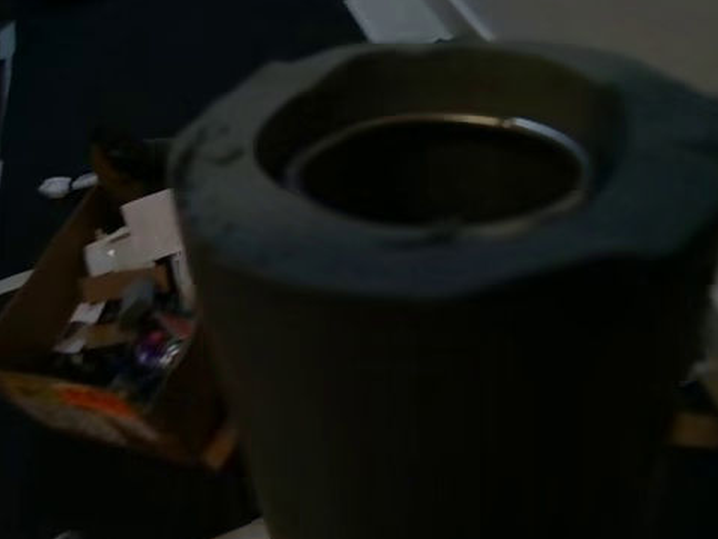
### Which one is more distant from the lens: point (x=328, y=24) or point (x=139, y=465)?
Point (x=328, y=24)

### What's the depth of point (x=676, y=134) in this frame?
0.070 m

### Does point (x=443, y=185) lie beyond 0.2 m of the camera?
No

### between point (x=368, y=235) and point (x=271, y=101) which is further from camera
Point (x=271, y=101)

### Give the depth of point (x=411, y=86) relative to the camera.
0.087 m

